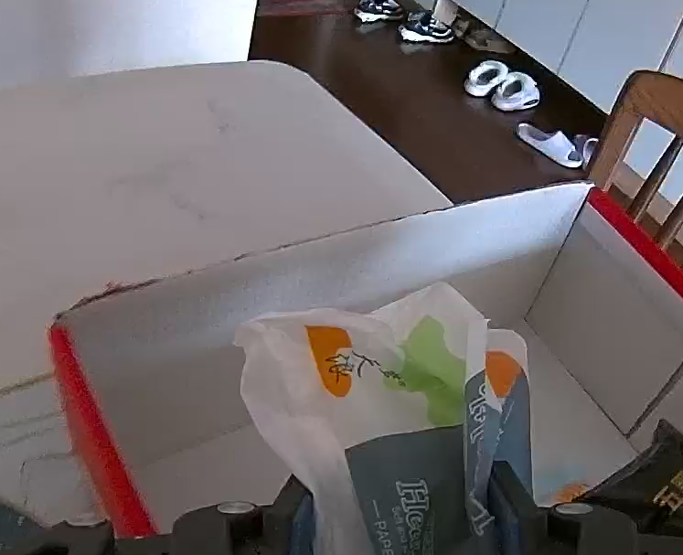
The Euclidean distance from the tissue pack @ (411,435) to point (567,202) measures 10 inches.
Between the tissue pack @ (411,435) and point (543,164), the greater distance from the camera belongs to point (543,164).
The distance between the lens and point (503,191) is 76 inches.
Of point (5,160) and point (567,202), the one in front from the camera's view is point (567,202).
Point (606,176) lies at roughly 35 inches from the camera.
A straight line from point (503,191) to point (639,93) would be 45 inches long.
